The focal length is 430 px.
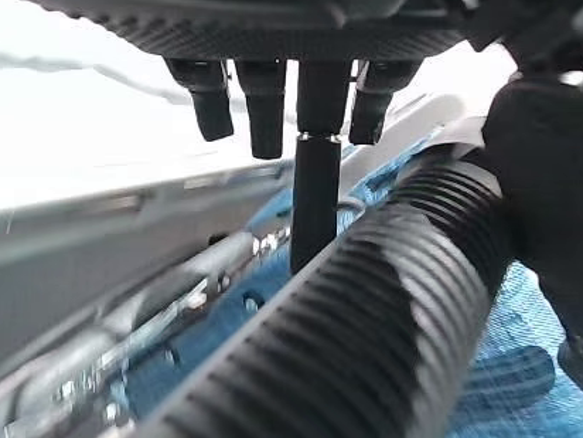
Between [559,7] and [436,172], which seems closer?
[559,7]

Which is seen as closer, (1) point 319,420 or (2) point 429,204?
(1) point 319,420

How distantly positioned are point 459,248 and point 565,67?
3.1cm

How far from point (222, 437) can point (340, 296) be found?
2.5cm

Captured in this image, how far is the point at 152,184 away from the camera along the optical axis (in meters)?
0.350

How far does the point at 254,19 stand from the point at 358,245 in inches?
1.51

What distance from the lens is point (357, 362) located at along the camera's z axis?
0.180 feet

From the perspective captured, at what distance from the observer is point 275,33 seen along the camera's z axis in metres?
0.071

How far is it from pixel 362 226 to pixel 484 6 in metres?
0.039

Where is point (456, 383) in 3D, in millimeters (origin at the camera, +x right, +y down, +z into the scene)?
(26, 26, 67)

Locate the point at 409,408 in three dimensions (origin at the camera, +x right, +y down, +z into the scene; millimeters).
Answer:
(15, 24, 55)

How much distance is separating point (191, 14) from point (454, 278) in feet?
0.186

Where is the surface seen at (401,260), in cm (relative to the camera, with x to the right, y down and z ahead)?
(1.8, 0.7, 6.9)

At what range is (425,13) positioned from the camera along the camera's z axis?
0.209 ft

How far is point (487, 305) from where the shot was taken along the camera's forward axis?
7.3cm

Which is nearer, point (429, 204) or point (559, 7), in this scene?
point (559, 7)

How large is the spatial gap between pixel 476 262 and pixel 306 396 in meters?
0.039

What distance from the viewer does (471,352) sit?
0.231 feet

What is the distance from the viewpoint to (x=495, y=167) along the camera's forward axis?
0.222ft

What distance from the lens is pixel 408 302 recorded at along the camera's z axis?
0.063 m

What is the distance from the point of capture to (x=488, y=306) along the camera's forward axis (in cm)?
7.3
